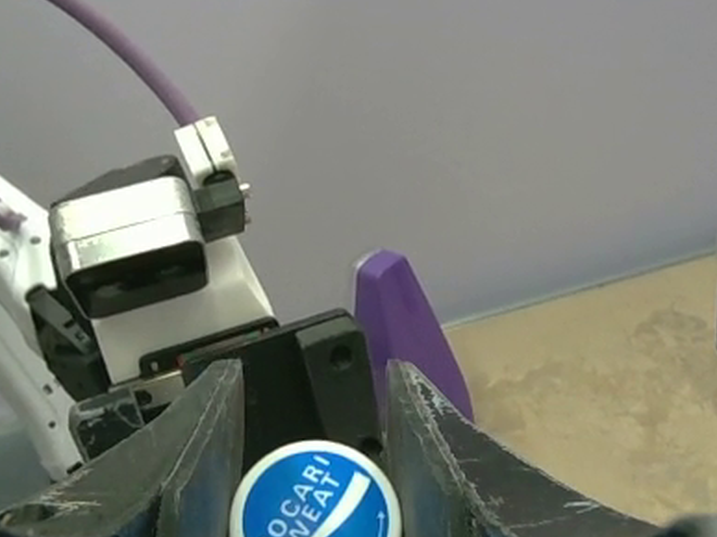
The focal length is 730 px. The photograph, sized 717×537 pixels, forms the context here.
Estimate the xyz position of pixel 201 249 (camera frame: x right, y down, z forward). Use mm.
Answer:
(-47, -6, 217)

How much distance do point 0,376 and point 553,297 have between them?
0.623m

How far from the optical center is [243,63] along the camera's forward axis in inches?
28.92

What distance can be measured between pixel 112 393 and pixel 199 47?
0.564 m

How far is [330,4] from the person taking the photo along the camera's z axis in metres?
0.722

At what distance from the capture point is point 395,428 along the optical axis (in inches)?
5.16

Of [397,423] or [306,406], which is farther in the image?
[306,406]

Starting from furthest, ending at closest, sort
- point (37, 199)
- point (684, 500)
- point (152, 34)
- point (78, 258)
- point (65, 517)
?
1. point (37, 199)
2. point (152, 34)
3. point (684, 500)
4. point (78, 258)
5. point (65, 517)

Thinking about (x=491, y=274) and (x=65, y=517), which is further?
(x=491, y=274)

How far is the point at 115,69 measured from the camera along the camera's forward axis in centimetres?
71.5

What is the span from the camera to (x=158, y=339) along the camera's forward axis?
24.1cm

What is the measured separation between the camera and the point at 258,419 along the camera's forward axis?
0.803 feet

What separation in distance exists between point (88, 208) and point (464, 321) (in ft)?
2.308

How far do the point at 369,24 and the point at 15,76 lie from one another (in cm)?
35.4

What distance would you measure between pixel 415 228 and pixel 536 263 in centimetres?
16.5

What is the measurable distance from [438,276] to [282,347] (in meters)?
0.661

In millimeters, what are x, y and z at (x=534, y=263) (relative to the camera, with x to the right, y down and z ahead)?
(215, -5, 905)

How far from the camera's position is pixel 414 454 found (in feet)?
0.352

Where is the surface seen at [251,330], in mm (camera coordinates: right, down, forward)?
(-37, 21, 250)

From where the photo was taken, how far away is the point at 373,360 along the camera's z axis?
639 mm

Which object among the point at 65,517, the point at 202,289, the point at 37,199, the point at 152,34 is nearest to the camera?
the point at 65,517

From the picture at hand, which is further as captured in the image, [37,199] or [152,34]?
[37,199]

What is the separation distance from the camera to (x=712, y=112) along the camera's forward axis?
2.787ft
